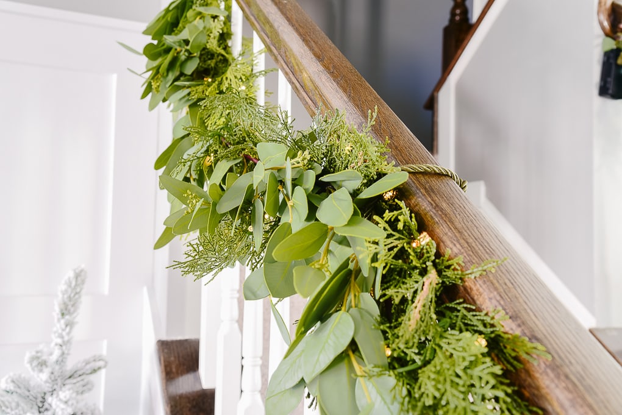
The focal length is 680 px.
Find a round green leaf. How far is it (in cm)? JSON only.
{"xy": [324, 298], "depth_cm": 58.6}
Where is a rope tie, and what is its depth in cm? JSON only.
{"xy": [435, 171], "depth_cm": 65.4}
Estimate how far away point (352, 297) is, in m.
0.60
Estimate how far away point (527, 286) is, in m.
0.56
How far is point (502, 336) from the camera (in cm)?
52.5
